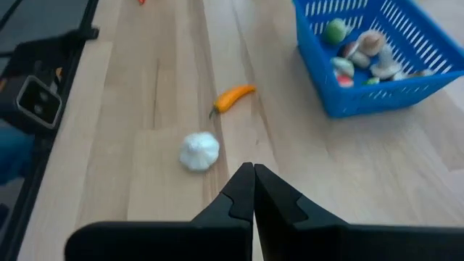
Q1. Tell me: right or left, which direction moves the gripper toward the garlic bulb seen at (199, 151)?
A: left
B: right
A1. A

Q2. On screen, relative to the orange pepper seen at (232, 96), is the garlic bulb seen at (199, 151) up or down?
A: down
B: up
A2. A

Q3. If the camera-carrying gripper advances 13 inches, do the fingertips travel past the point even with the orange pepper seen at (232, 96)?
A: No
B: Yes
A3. B

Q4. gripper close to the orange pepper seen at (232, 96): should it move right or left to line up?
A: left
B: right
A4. A

